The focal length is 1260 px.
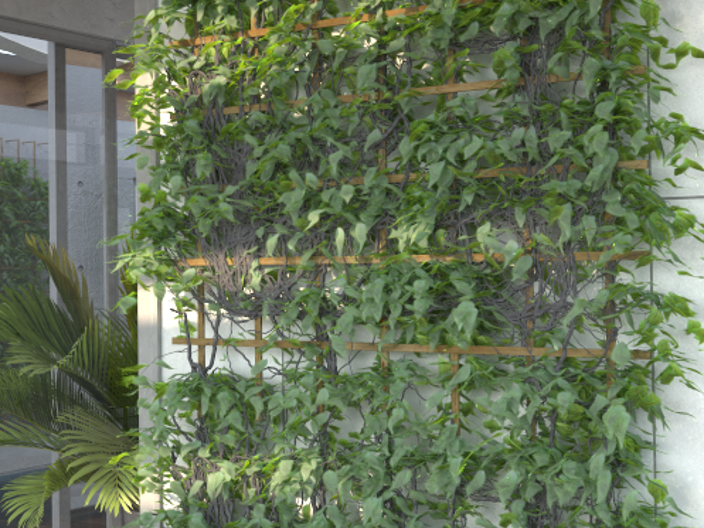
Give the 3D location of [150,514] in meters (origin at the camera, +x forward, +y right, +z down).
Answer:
(3.57, -0.58, 0.72)

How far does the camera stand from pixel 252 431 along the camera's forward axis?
3.39 meters

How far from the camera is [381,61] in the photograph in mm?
3228

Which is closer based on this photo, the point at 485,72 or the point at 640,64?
the point at 640,64

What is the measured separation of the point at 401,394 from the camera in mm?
3373

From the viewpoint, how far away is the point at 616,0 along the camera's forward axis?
9.73 ft

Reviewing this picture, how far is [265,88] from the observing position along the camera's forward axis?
3.60 meters

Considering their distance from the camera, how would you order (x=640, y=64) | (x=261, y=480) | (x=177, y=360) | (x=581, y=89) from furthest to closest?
(x=177, y=360)
(x=261, y=480)
(x=581, y=89)
(x=640, y=64)

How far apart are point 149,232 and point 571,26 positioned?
130cm

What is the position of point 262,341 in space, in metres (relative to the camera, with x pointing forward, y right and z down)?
(3.24, -0.23, 0.20)

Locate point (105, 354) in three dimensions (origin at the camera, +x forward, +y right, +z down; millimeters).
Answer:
(3948, -781, 287)

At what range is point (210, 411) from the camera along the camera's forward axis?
3.54m

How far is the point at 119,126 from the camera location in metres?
3.91

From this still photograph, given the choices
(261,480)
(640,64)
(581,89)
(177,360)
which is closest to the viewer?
(640,64)

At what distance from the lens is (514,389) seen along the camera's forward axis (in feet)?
9.74

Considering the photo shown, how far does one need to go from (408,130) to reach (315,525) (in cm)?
104

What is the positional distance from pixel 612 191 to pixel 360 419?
973 millimetres

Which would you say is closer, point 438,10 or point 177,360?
point 438,10

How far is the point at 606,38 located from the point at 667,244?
0.48 m

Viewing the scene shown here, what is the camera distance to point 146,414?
381 cm

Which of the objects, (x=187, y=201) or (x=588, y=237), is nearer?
(x=588, y=237)

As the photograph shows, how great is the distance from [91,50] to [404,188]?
1.32m

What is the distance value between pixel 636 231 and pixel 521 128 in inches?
15.0
